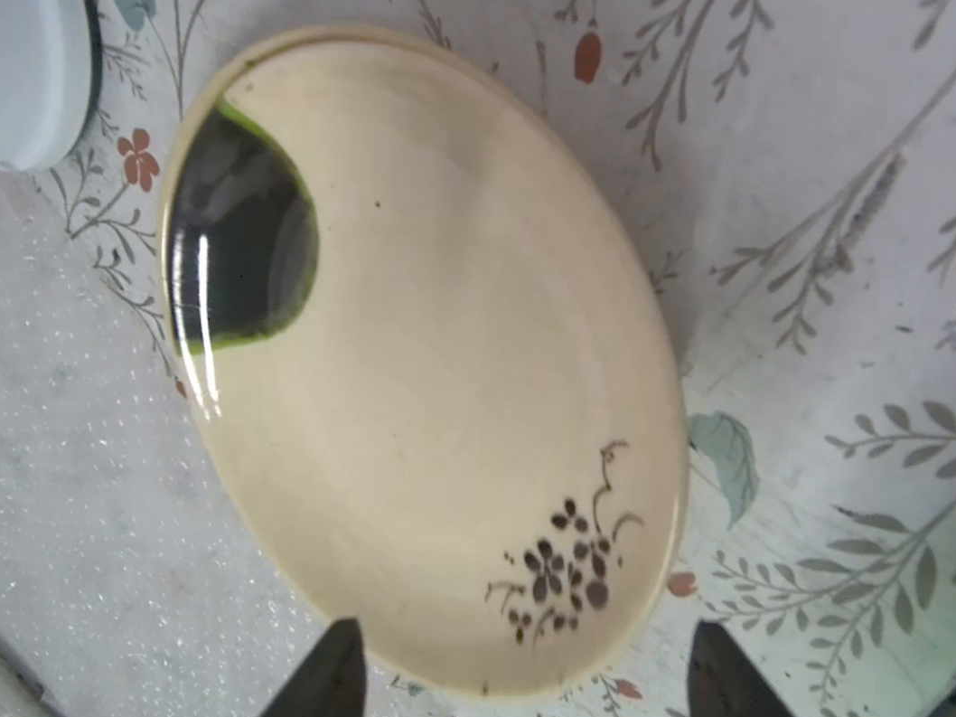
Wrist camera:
**how far up or down should you move the gripper, in its own frame, to line up on the cream round ceramic plate @ <421, 342>?**
Up by 1.3 cm.

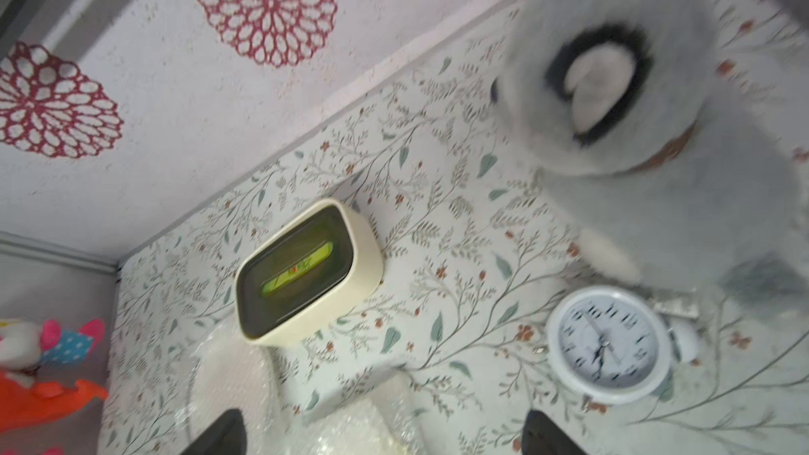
**how far up or down should you move the gripper, in its own frame, to line up on the grey plush @ <696, 218>?**
Up by 0.5 cm.

